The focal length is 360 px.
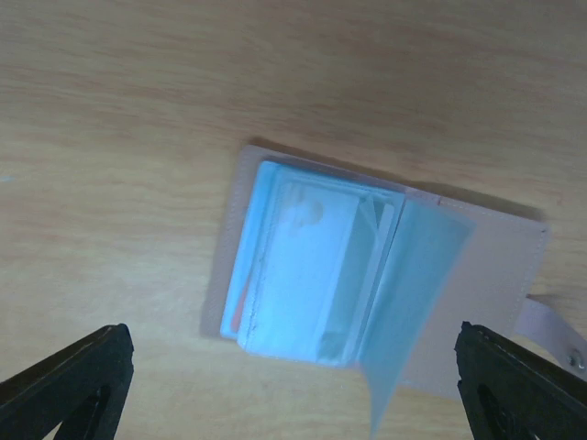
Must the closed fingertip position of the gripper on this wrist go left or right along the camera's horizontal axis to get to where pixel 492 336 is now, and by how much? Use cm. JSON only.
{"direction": "right", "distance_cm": 4.5}

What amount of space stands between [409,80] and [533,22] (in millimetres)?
62

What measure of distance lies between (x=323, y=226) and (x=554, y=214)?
0.12 meters

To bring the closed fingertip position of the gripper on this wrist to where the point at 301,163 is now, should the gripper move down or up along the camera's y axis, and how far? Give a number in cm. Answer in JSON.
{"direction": "up", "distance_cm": 6.0}

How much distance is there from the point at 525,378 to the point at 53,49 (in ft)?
0.71

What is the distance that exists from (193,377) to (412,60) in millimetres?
201

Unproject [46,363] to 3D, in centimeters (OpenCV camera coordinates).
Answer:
(-4.8, 2.9, 7.0)

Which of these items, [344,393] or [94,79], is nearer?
[94,79]

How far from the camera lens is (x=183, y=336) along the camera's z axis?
0.20m

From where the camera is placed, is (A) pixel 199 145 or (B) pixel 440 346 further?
(B) pixel 440 346

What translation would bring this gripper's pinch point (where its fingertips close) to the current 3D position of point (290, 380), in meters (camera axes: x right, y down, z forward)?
(-0.001, 0.058, 0.107)

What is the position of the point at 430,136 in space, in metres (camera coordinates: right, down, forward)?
(0.069, -0.040, 0.176)

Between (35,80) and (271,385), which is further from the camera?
(271,385)

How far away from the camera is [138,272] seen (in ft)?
0.62

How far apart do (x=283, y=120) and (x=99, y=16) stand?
98 millimetres

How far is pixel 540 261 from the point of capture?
0.19 metres

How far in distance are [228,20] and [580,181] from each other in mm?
190

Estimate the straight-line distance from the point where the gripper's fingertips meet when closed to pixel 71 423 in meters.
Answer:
0.05

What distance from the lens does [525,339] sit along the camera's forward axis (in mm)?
197

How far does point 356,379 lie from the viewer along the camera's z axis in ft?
0.66

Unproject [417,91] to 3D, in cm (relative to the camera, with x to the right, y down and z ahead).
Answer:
(6.1, -6.1, 17.2)

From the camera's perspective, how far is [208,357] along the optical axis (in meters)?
0.20

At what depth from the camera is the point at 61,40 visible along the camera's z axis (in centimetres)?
16.8

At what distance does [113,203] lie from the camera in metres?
0.18

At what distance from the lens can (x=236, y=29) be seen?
167 millimetres
